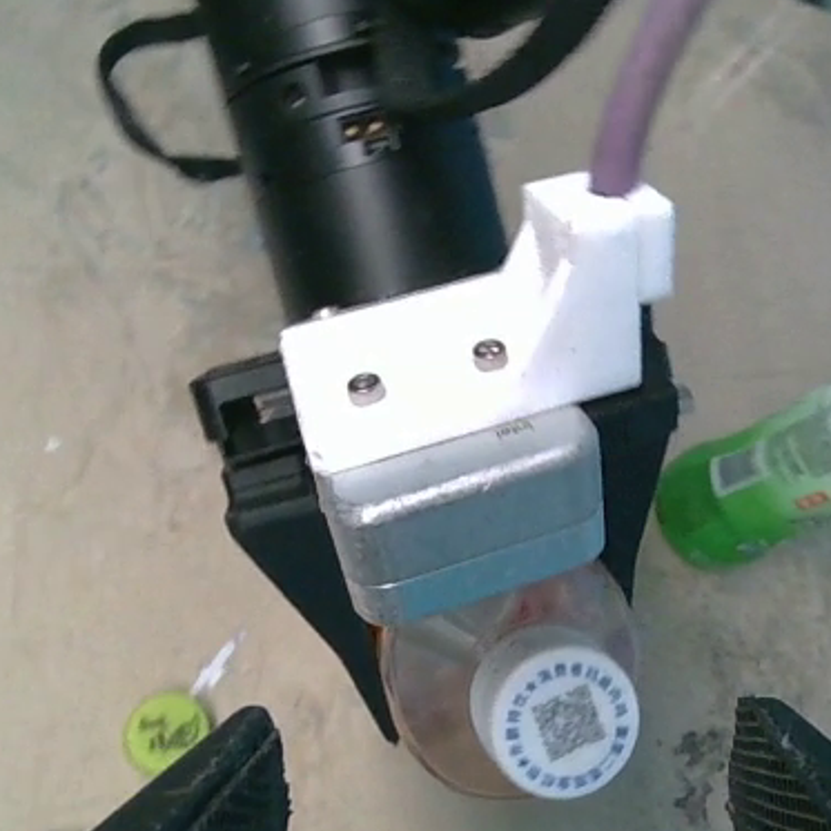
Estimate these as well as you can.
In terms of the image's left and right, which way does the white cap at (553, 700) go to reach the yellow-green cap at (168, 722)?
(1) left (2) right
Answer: (1)
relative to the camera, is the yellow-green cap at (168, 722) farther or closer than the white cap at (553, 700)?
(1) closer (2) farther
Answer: (2)
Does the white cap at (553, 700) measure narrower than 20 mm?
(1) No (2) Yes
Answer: (1)
